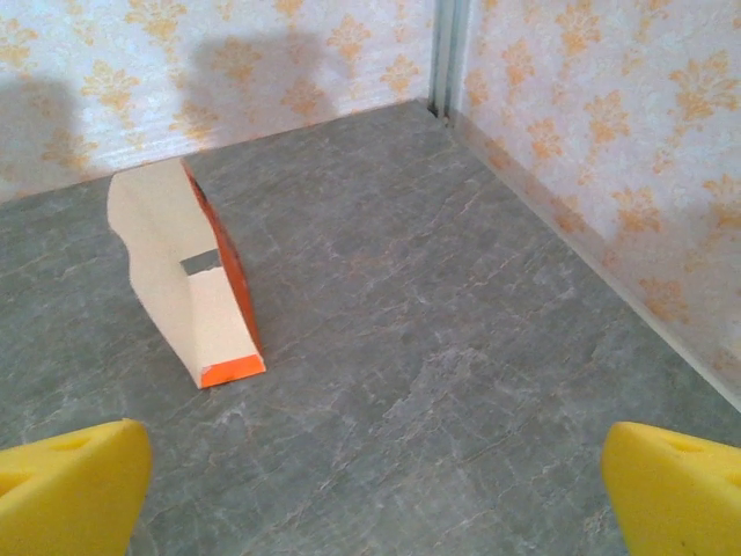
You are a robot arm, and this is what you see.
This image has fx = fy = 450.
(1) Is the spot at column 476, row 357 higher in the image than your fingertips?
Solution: Yes.
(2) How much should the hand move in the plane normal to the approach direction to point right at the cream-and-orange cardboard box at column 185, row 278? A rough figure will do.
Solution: It's 178 mm to the left and 117 mm down.
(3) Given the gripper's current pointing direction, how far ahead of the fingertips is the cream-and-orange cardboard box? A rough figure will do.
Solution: About 311 mm, forward only.
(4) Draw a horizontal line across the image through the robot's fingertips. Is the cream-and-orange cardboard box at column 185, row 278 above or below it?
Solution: The cream-and-orange cardboard box at column 185, row 278 appears above the robot's fingertips in the image.
